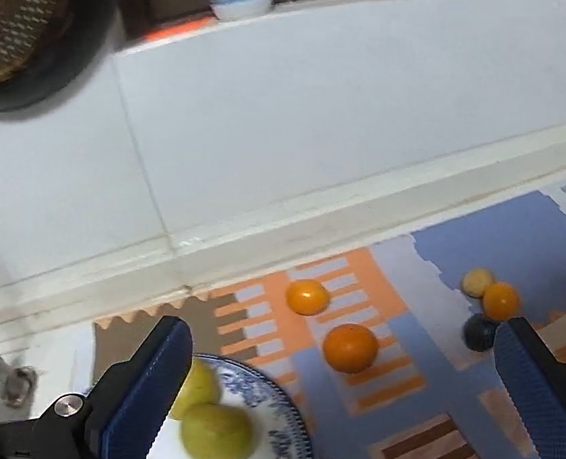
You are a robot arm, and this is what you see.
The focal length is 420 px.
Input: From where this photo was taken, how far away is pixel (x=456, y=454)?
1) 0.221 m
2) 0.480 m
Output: 1)
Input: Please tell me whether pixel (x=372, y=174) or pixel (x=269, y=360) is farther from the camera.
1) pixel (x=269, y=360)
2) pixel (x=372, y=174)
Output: 2)
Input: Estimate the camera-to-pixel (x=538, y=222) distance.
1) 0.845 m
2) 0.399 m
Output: 2)
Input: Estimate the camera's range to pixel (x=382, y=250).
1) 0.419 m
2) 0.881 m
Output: 1)
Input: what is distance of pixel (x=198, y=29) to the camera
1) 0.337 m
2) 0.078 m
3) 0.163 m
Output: 1)
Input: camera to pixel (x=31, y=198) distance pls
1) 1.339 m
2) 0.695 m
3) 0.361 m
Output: 3)
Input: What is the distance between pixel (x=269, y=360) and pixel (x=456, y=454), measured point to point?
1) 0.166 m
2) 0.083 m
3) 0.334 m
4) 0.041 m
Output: 1)
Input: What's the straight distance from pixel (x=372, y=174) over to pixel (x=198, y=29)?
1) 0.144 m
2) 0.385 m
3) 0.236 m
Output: 3)
